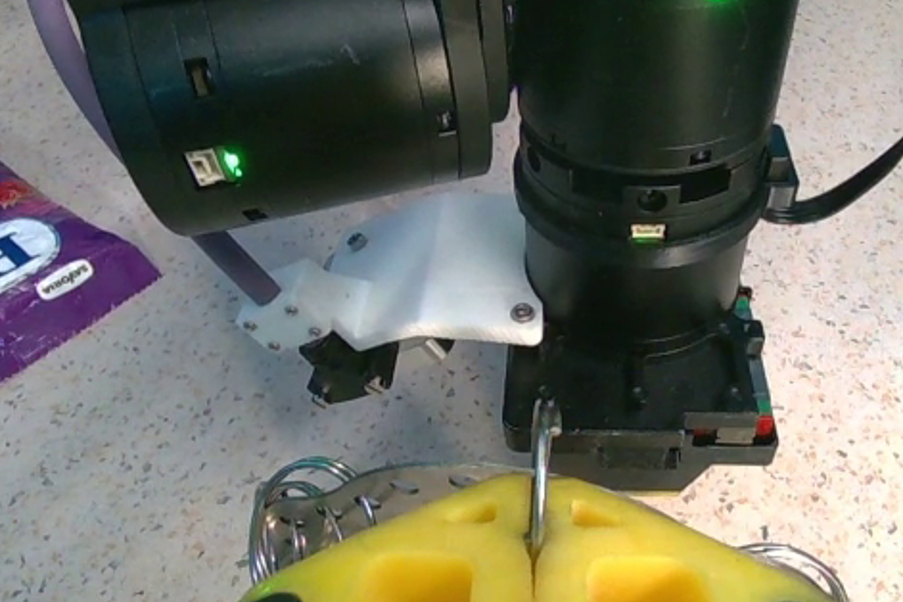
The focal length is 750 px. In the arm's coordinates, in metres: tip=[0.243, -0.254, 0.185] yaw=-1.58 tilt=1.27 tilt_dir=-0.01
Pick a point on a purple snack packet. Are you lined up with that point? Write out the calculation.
Purple snack packet: at (12, 275)
Spot straight below the gripper: below the picture
Gap right in the picture ≈ -0.224 m
Gap up in the picture ≈ 0.171 m
Picture right, in the arm's axes = (cos(yaw), sin(yaw)) = (cos(-1.58), sin(-1.58)) = (-0.009, -1.000)
Picture up, in the arm's axes = (-sin(yaw), cos(yaw)) = (1.000, -0.009)
Move = gap right × picture right + gap up × picture up = -0.224 × (-0.009, -1.000) + 0.171 × (1.000, -0.009) = (0.173, 0.222) m
New position = tip + move = (0.243, -0.254) + (0.173, 0.222) = (0.416, -0.032) m
Length of the move = √(0.173² + 0.222²) = 0.281 m
Lined up (within 0.02 m)? 0.281 ≥ 0.02, so no
